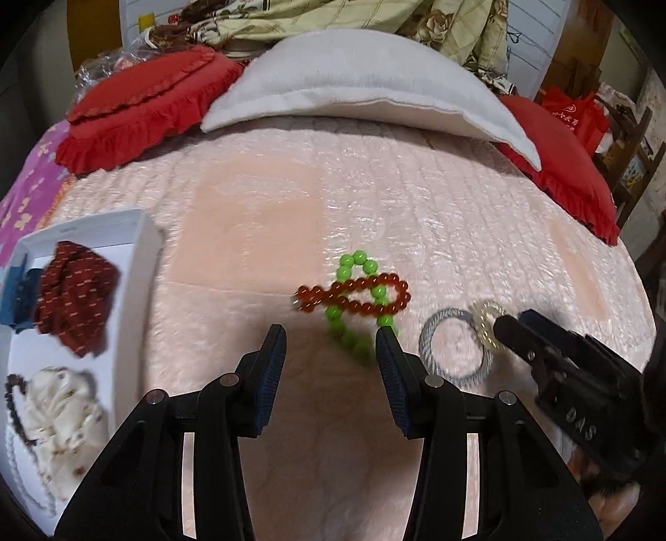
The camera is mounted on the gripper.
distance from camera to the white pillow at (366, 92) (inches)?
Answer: 8.4 inches
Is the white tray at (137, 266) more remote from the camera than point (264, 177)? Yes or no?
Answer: No
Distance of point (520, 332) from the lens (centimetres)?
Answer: 12.4 centimetres
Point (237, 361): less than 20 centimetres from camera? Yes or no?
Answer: Yes
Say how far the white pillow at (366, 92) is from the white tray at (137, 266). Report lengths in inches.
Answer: 10.1 inches
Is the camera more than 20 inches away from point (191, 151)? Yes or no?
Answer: No
